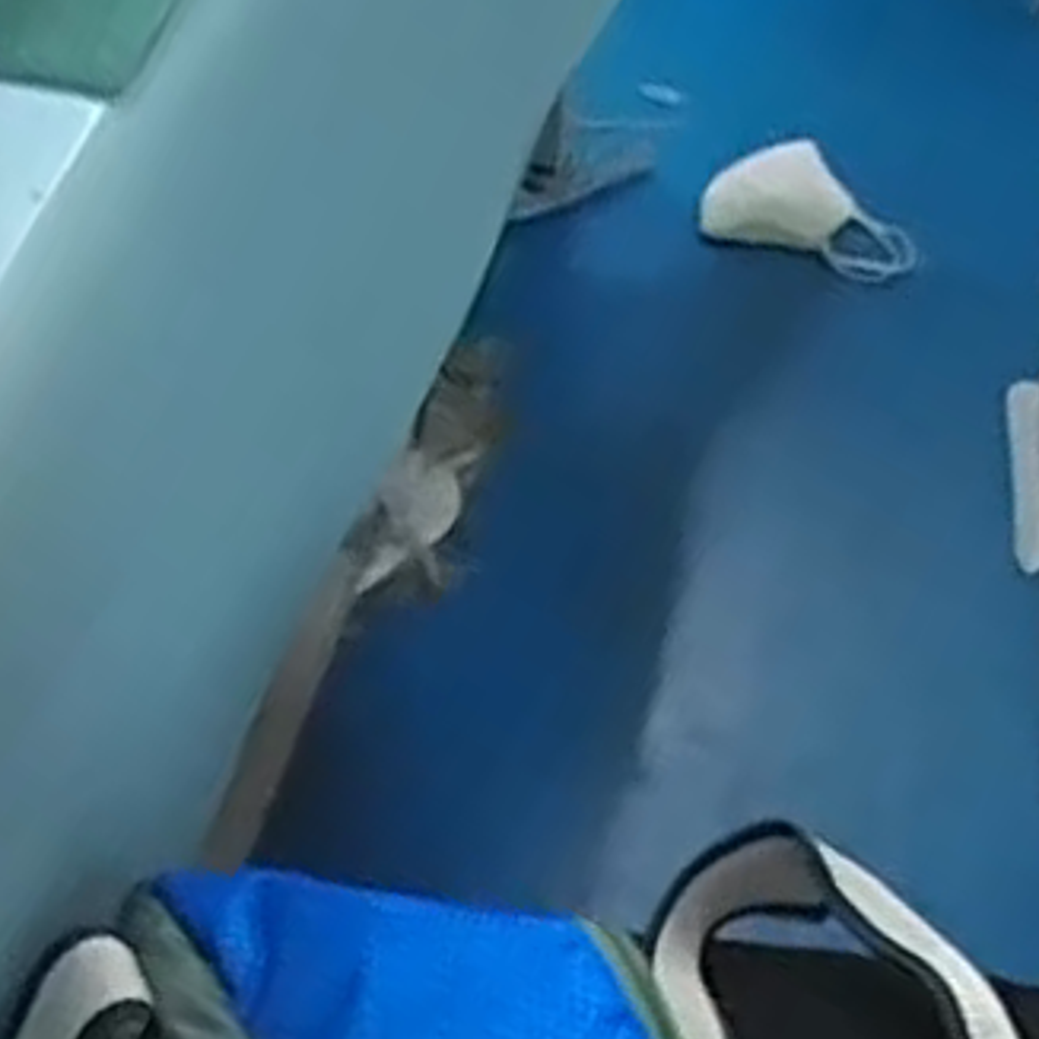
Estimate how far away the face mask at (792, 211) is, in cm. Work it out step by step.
Opposite edges: (698, 200), (916, 254)
Physical span ≈ 17.8 cm
Span in pixels = √((916 − 698)² + (254 − 200)²) = 225 px
Focal length ≈ 1850 px
Depth = focal length × physical span / span in pixels = 1850 × 17.8 / 225 = 146.4 cm
